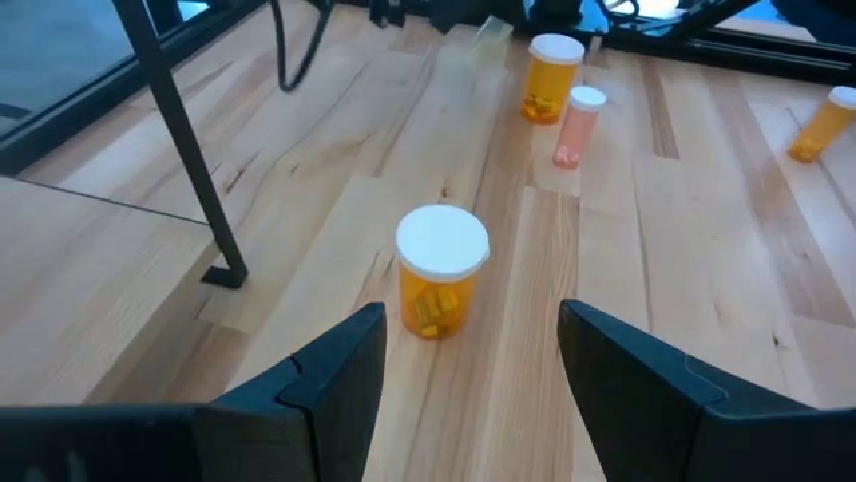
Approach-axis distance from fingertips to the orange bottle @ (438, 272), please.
Something like 8.4 centimetres.

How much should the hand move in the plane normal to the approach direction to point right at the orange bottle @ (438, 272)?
Shift 0.8 centimetres to the left and 2.3 centimetres down.

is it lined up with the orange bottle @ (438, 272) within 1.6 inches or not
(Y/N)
Y

